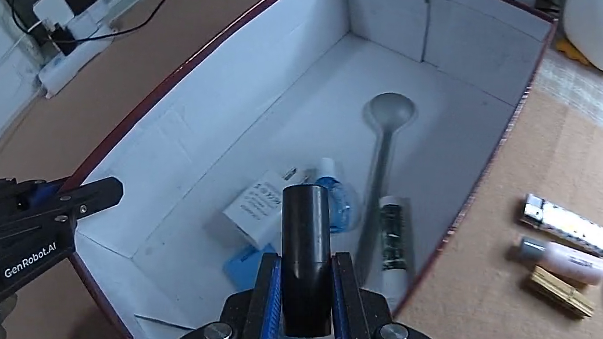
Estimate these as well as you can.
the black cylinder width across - 1.6 centimetres
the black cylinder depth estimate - 11.3 centimetres
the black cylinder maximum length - 5.2 centimetres
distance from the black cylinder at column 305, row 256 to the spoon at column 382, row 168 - 16.3 centimetres
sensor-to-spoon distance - 26.3 centimetres
